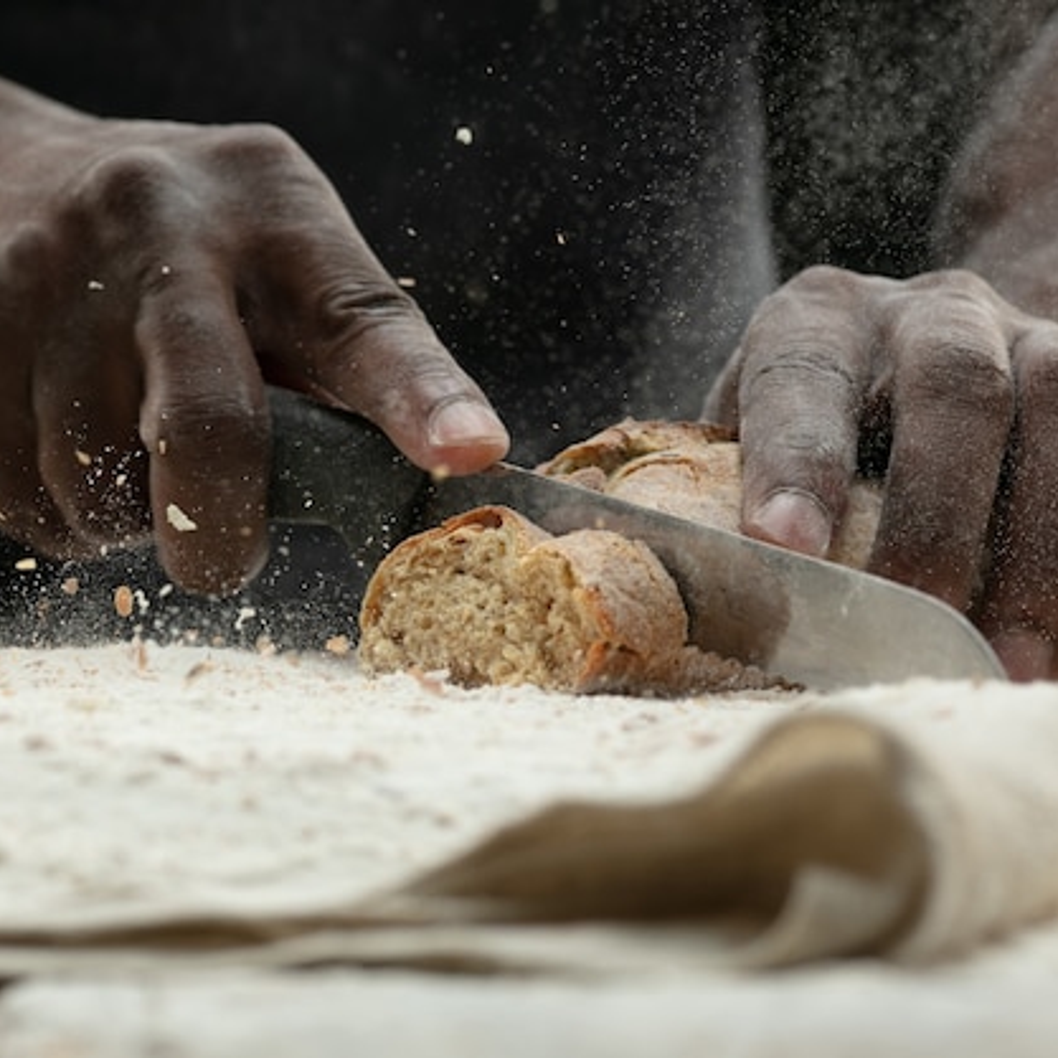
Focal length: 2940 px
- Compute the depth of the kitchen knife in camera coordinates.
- approx. 68.1 cm
